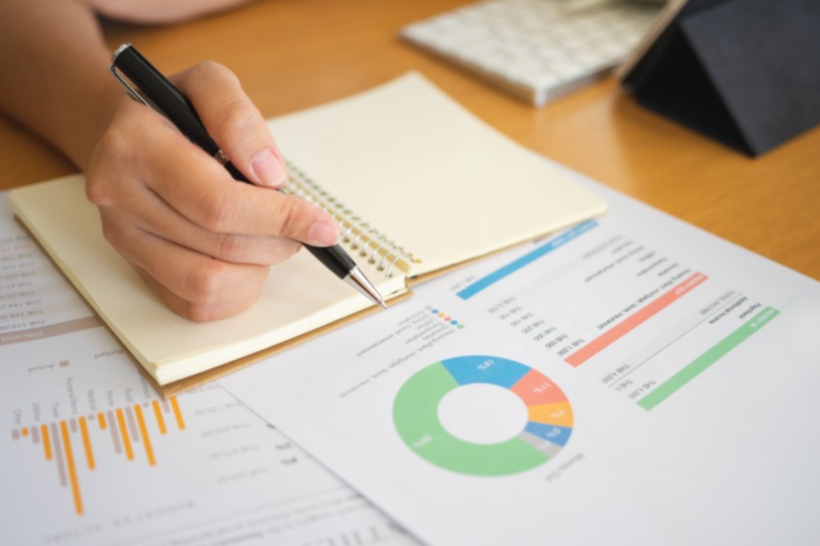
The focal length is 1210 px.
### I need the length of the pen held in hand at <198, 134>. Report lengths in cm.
14.0 cm.

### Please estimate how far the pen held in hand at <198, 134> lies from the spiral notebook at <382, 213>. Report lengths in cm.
9.9 cm.

